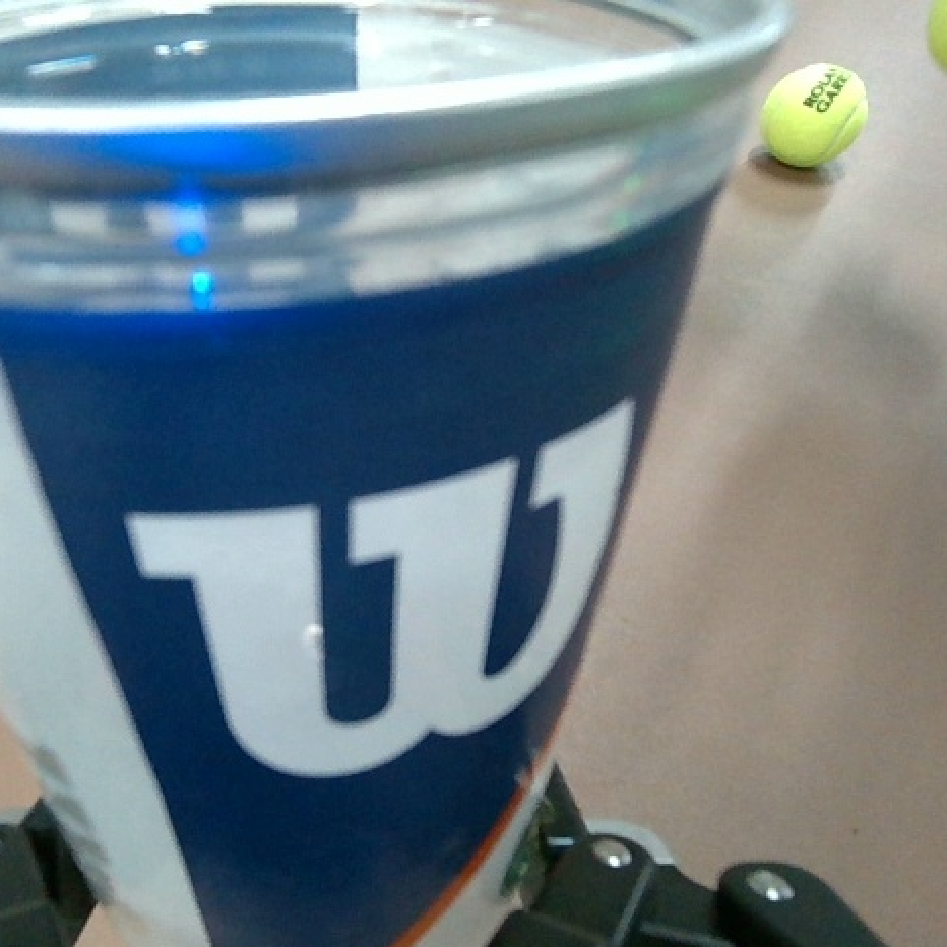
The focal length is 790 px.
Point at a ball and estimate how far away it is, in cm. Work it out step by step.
Location: (817, 106)
Edge pixels: (814, 64), (814, 165)
Apparent size = 165 - 64 = 101 px
Actual size ≈ 7.0 cm
Depth = focal length × actual size / apparent size = 790 × 7.0 / 101 = 54.8 cm
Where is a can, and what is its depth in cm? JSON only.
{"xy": [238, 330], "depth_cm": 5.6}
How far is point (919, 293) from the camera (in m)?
0.482
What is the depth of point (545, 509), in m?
0.075
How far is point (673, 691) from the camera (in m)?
0.304
